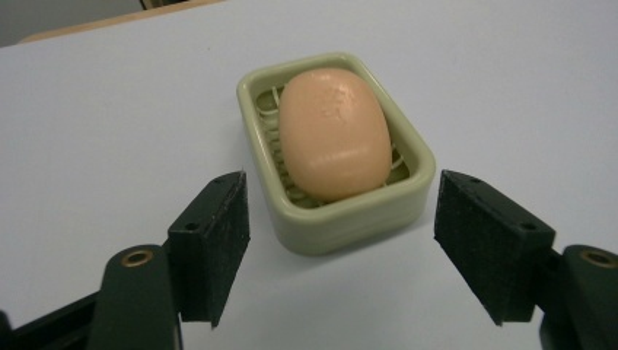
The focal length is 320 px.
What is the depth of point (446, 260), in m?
0.156
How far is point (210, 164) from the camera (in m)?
0.203
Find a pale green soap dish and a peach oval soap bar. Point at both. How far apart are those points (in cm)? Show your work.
Pale green soap dish: at (318, 228), depth ≈ 14.4 cm
Peach oval soap bar: at (333, 130), depth ≈ 15.4 cm
Gap across the image ≈ 4.7 cm
Depth gap = 15.4 - 14.4 = 1.0 cm
Distance = √(gap across the image² + depth gap²) = √(4.7² + 1.0²) = 4.8 cm
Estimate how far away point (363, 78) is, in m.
0.198
